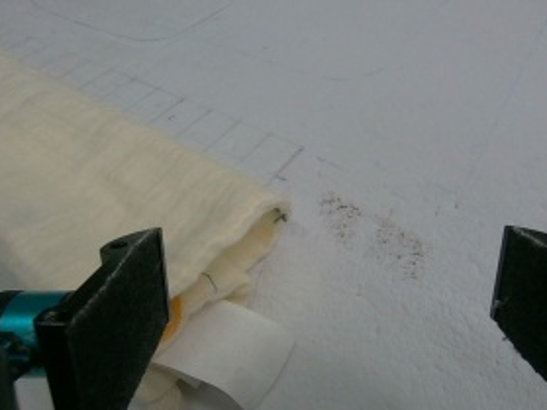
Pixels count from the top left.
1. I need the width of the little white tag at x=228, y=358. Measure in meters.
0.036
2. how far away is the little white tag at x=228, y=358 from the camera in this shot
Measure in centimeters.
13.8
